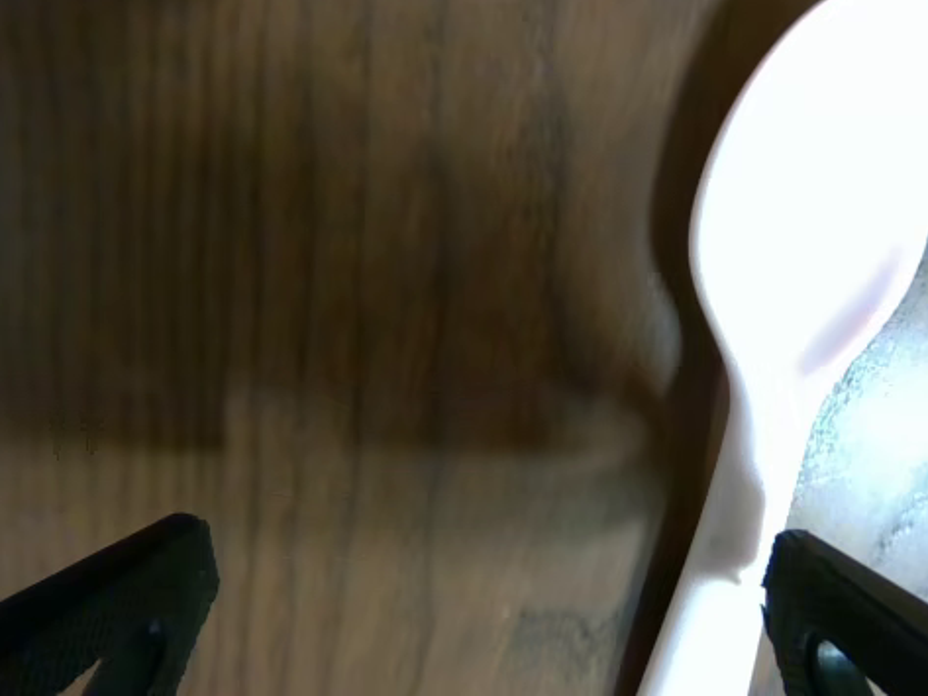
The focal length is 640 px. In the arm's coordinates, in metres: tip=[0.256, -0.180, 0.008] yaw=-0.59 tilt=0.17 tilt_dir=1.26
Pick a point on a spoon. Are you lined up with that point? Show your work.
Spoon: pixel (828, 157)
Spot straight below the gripper: (490, 502)
Error right in the image ≈ 0.050 m
Error up in the image ≈ 0.061 m
Image right, in the arm's axes = (cos(yaw), sin(yaw)) = (cos(-0.59), sin(-0.59)) = (0.831, -0.556)
Image up, in the arm's axes = (-sin(yaw), cos(yaw)) = (0.556, 0.831)
Move = error right × image right + error up × image up = 0.050 × (0.831, -0.556) + 0.061 × (0.556, 0.831) = (0.075, 0.023) m
New position = tip + move = (0.256, -0.180) + (0.075, 0.023) = (0.331, -0.157) m
Length of the move = √(0.075² + 0.023²) = 0.078 m
Lined up (within 0.02 m)? 0.078 ≥ 0.02, so no
